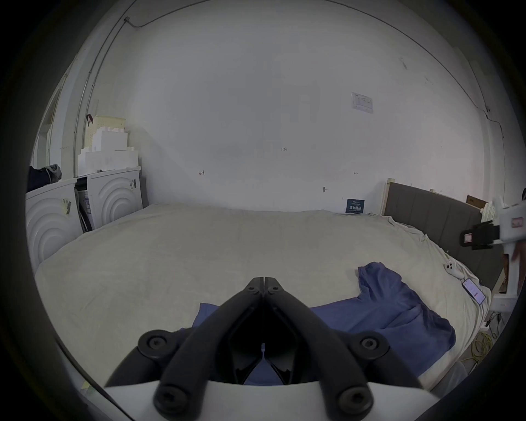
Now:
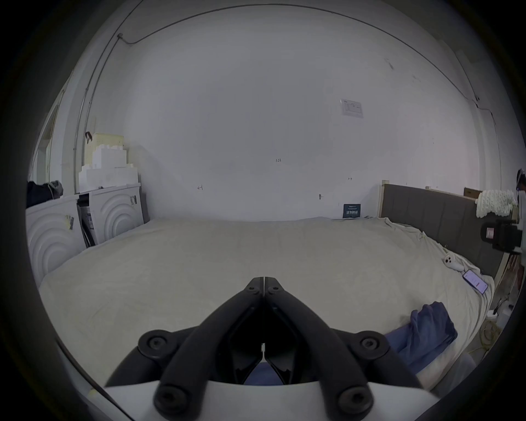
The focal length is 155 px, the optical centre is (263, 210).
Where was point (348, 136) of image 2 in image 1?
[356, 130]
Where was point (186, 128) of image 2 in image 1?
[190, 112]
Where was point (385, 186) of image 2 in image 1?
[390, 184]
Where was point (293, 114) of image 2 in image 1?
[302, 104]
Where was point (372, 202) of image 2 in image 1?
[377, 199]
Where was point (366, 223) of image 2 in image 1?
[369, 220]
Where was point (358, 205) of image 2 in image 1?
[362, 201]
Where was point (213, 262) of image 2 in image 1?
[212, 251]
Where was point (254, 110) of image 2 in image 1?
[261, 97]
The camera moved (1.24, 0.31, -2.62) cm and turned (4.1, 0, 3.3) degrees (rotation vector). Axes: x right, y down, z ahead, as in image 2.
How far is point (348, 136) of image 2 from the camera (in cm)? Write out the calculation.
Match in image 1: (356, 130)
Lens distortion: too large to triangulate
Depth by eye ≈ 108.1 cm
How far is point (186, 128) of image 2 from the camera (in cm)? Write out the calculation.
Match in image 1: (190, 112)
Lens distortion: too large to triangulate
Depth by eye ≈ 109.9 cm
